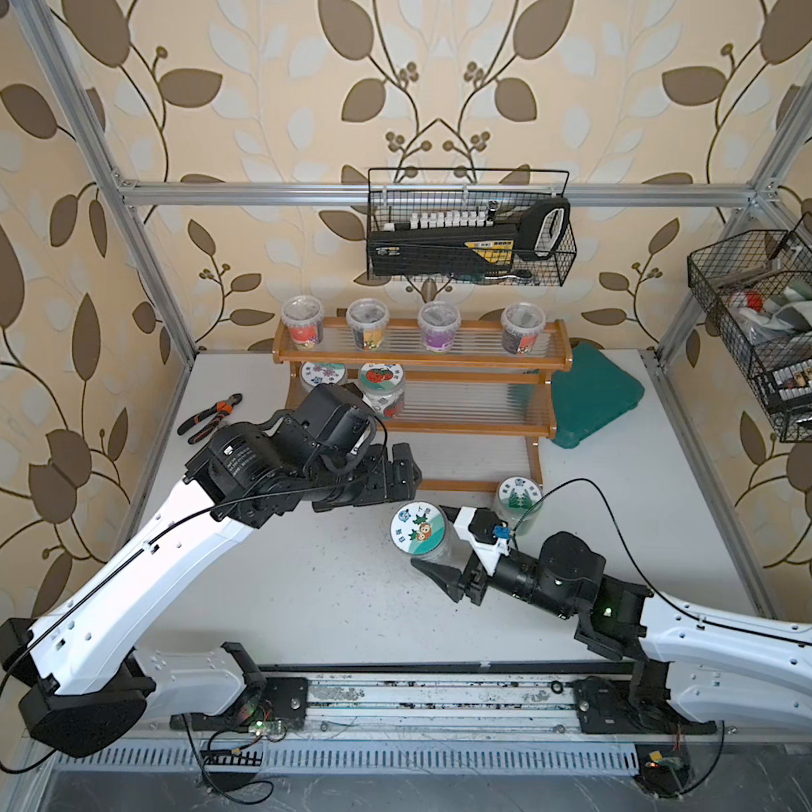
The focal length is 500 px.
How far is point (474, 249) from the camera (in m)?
0.837
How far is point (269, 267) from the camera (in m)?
1.073
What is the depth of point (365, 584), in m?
0.877
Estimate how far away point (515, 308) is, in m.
0.809
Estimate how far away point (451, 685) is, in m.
0.785
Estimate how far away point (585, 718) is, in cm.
74.0
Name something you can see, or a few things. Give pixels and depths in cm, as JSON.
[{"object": "green plastic tool case", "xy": [589, 394], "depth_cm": 76.4}]
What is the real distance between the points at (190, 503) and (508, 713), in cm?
61.6
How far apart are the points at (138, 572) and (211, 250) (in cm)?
82.2
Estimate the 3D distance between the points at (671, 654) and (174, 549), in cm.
52.1
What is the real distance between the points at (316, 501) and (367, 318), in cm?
37.6
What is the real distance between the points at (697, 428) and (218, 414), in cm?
109.1
